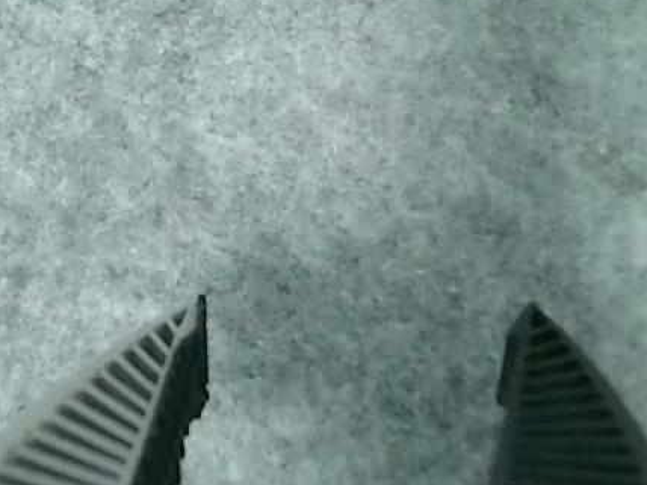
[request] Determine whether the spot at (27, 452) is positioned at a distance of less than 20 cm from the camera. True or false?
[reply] true
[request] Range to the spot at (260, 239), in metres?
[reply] The depth is 0.147 m.
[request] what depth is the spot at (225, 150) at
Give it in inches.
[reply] Roughly 5.8 in from the viewpoint.
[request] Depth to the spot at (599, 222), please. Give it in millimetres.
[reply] Approximately 154 mm.
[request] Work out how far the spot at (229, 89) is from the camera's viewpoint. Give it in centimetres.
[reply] Approximately 14.7 cm.
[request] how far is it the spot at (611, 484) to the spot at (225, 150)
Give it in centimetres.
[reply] It comes to 9.5 cm.
